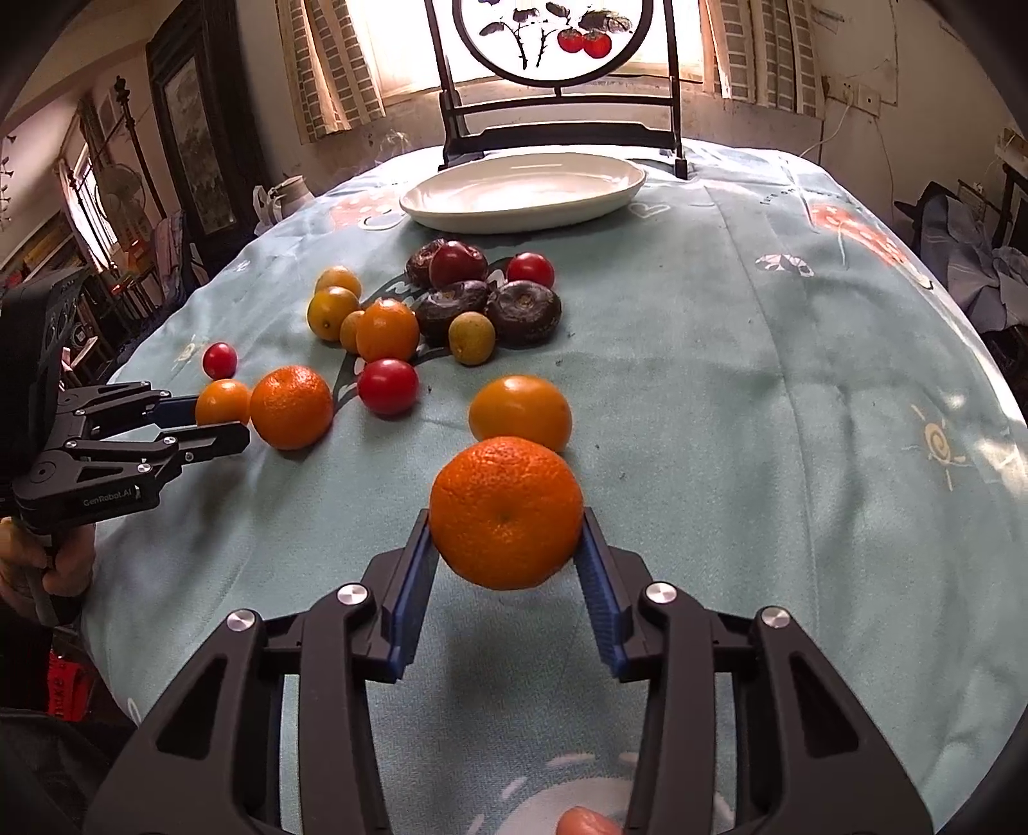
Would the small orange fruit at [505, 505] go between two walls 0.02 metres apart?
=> No.
